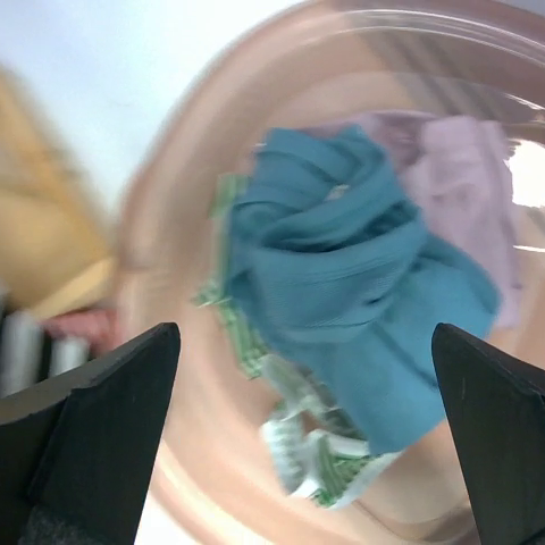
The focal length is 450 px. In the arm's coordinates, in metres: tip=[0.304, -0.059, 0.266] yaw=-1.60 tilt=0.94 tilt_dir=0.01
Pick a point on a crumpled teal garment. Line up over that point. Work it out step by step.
Crumpled teal garment: at (340, 284)
Spot straight below the gripper: (319, 322)
Gap right in the picture ≈ 0.014 m
Gap up in the picture ≈ 0.024 m
Picture right, in the arm's axes = (cos(yaw), sin(yaw)) = (cos(-1.60), sin(-1.60)) = (-0.029, -1.000)
Picture up, in the arm's axes = (-sin(yaw), cos(yaw)) = (1.000, -0.029)
Move = gap right × picture right + gap up × picture up = 0.014 × (-0.029, -1.000) + 0.024 × (1.000, -0.029) = (0.024, -0.015) m
Target = tip + move = (0.304, -0.059) + (0.024, -0.015) = (0.328, -0.074) m
Distance to move = √(0.024² + (-0.015)²) = 0.028 m
Lined up before moving (within 0.02 m)? 0.028 ≥ 0.02, so no
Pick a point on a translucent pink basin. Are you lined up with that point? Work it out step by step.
Translucent pink basin: at (487, 45)
Spot straight below the gripper: (319, 322)
Gap right in the picture ≈ 0.125 m
Gap up in the picture ≈ 0.200 m
Picture right, in the arm's axes = (cos(yaw), sin(yaw)) = (cos(-1.60), sin(-1.60)) = (-0.029, -1.000)
Picture up, in the arm's axes = (-sin(yaw), cos(yaw)) = (1.000, -0.029)
Move = gap right × picture right + gap up × picture up = 0.125 × (-0.029, -1.000) + 0.200 × (1.000, -0.029) = (0.196, -0.131) m
Target = tip + move = (0.304, -0.059) + (0.196, -0.131) = (0.500, -0.190) m
Distance to move = √(0.196² + (-0.131)²) = 0.236 m
Lined up (within 0.02 m)? 0.236 ≥ 0.02, so no
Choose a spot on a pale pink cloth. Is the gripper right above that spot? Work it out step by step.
Pale pink cloth: at (459, 182)
Spot straight below the gripper: (319, 322)
Gap right in the picture ≈ 0.107 m
Gap up in the picture ≈ 0.104 m
Picture right, in the arm's axes = (cos(yaw), sin(yaw)) = (cos(-1.60), sin(-1.60)) = (-0.029, -1.000)
Picture up, in the arm's axes = (-sin(yaw), cos(yaw)) = (1.000, -0.029)
Move = gap right × picture right + gap up × picture up = 0.107 × (-0.029, -1.000) + 0.104 × (1.000, -0.029) = (0.101, -0.110) m
Target = tip + move = (0.304, -0.059) + (0.101, -0.110) = (0.405, -0.169) m
Distance to move = √(0.101² + (-0.110)²) = 0.149 m
Lined up (within 0.02 m)? 0.149 ≥ 0.02, so no
